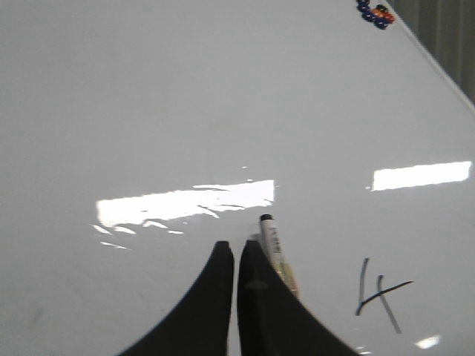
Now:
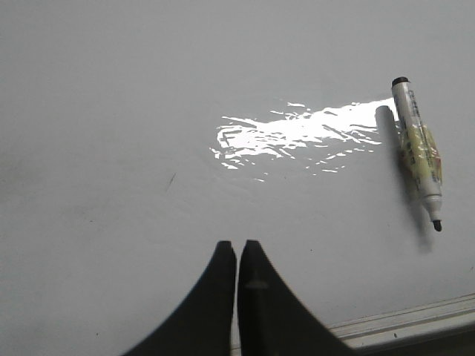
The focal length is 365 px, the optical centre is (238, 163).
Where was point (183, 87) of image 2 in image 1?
[60, 211]
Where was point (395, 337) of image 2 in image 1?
out of view
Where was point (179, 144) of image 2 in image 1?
[47, 277]
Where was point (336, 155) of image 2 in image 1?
hidden
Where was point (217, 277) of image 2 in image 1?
on the gripper
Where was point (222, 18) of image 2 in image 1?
[110, 141]
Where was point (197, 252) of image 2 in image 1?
out of view
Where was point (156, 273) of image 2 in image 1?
out of view
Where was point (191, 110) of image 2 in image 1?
[65, 237]
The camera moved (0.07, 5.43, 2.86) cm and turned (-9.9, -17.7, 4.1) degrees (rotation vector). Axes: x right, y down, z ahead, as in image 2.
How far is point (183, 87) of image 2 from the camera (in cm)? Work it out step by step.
In image 1: (60, 211)
Lens distortion: small
Corrected for the turn = (60, 211) rotated by (9.9, 17.7, -4.1) degrees = (187, 153)
Shift in y = 153 - 87 = 66 px
Pixels from centre = 153 - 163 = -10 px
Depth = (focal length * move down - pixels from centre * move ahead) / shift = (365 * 5.43 - (-10) * 2.86) / 66 = (1981.95 - (-28.6)) / 66 = 2010.55 / 66 = 30.5 cm
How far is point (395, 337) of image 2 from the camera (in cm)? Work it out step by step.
In image 1: out of view, so can't triangulate
Depth by eye ≈ 22.7 cm
